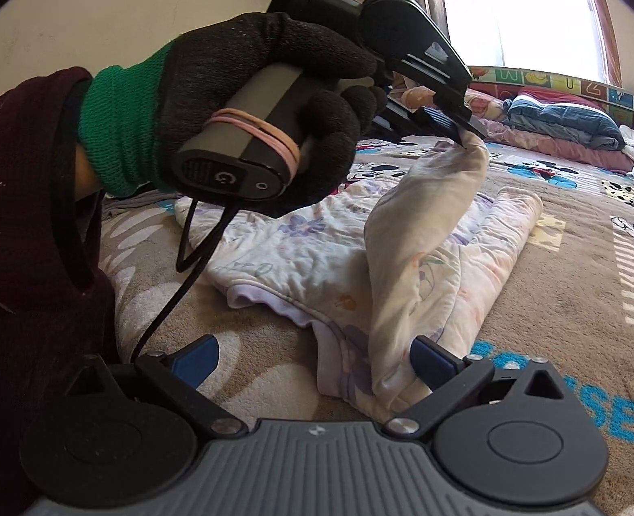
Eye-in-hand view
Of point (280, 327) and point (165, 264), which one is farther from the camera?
Point (165, 264)
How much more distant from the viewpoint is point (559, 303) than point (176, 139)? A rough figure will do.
About 0.08 metres
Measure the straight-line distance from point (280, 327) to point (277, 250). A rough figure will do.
About 0.09 metres
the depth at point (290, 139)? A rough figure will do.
About 0.11 metres
